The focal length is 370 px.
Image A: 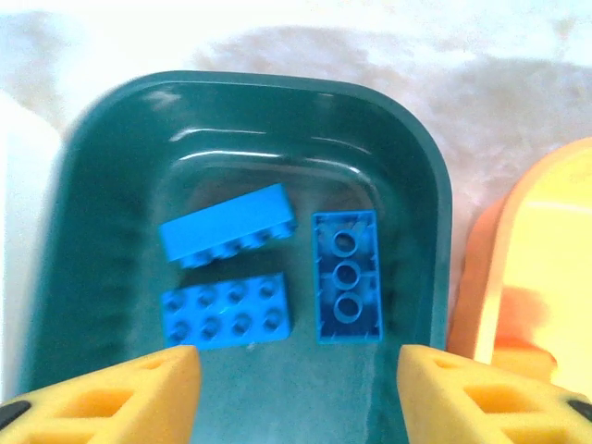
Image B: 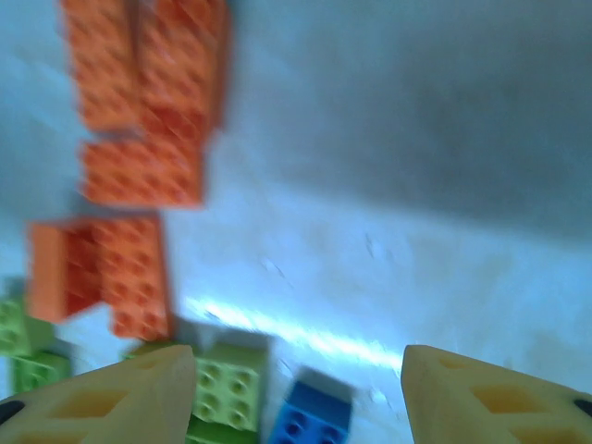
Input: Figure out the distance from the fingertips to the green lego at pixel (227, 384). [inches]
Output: 3.5
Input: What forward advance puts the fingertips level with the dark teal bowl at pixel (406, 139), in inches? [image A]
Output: 3.2
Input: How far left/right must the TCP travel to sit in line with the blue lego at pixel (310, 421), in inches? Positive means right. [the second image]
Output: +0.2
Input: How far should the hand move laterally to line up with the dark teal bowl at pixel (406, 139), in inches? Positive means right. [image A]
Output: +1.8
